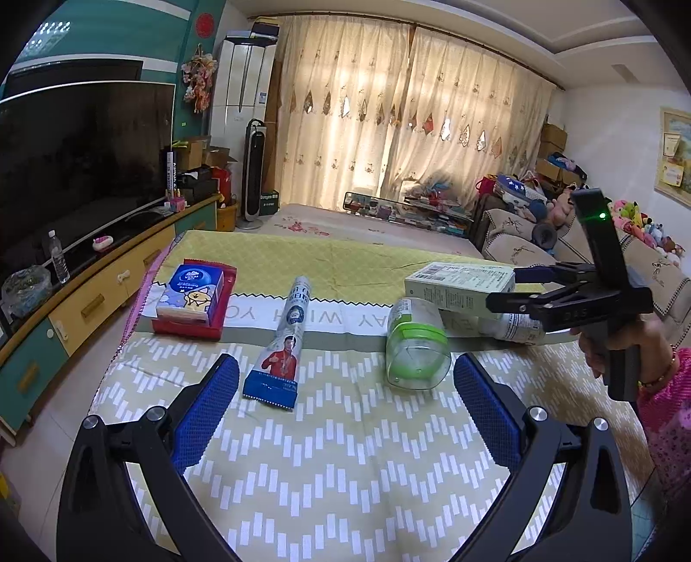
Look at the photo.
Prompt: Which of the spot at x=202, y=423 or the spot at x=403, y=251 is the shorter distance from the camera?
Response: spot at x=202, y=423

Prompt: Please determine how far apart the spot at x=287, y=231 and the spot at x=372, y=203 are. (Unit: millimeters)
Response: 990

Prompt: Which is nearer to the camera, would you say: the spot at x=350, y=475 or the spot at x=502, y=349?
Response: spot at x=350, y=475

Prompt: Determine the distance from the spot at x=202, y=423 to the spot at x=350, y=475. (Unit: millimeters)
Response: 110

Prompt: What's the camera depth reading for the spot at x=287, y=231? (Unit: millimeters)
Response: 1834

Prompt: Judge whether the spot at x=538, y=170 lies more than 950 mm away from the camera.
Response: yep

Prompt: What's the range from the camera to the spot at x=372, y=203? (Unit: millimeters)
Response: 2442

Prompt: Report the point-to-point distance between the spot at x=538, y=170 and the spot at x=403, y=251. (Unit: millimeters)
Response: 2690

